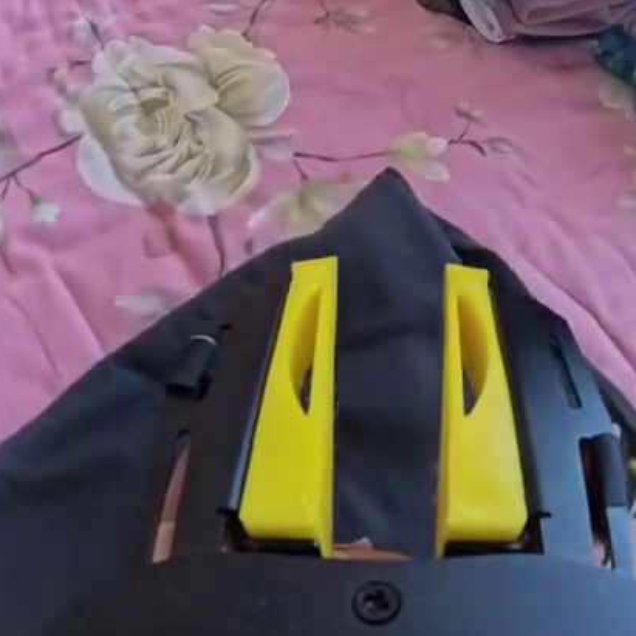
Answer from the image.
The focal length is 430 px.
Compute the depth difference, pixel 217,88 minus pixel 356,430. Measure in mm. A rough figure will do. -> 67 millimeters.
Along the viewing direction, how far away is pixel 181,5 (mm)? A rough figure will do. -> 302 millimeters.
Distance of pixel 304,172 from the lens (mm)? A rough figure will do. -> 271 millimeters.
What's the camera depth reading for pixel 451,212 (mm)? A rough figure will do. -> 276 millimeters.
Pixel 554,437 vs pixel 627,358: is the first one farther from the camera? Yes or no? -> No.
